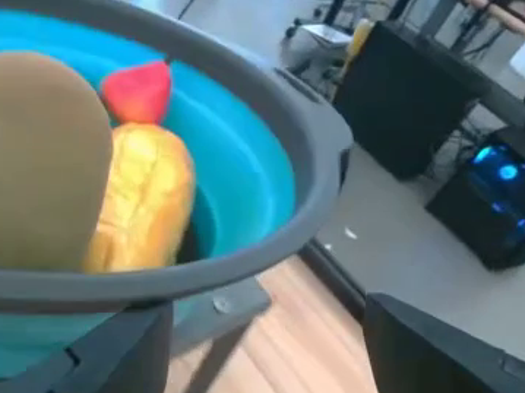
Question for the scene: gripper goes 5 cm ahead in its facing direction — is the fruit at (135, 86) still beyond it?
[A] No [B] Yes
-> [B] Yes
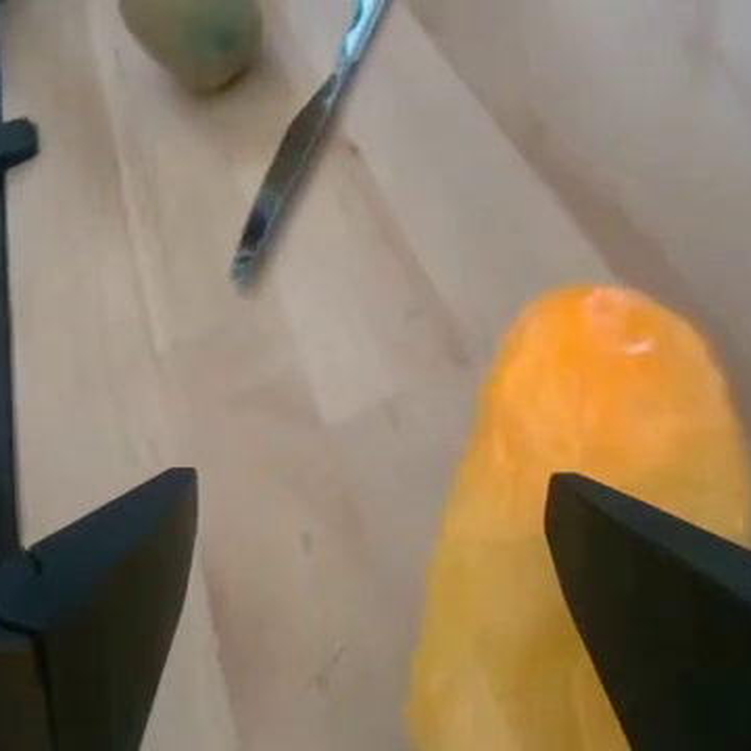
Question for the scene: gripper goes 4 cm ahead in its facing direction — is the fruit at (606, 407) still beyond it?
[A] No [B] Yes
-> [A] No
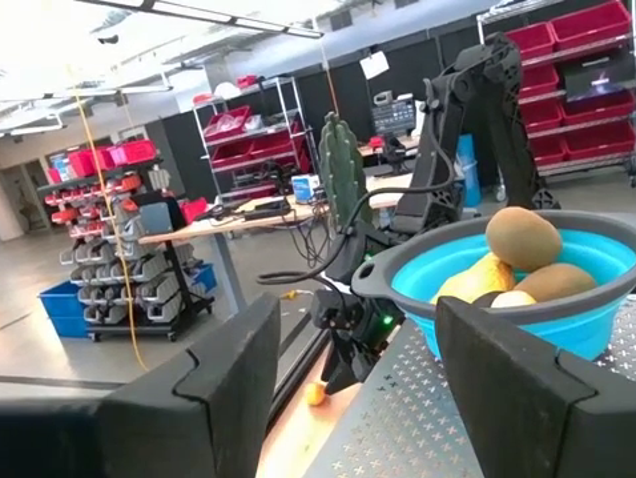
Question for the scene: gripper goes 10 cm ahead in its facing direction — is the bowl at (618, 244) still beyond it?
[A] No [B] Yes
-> [B] Yes
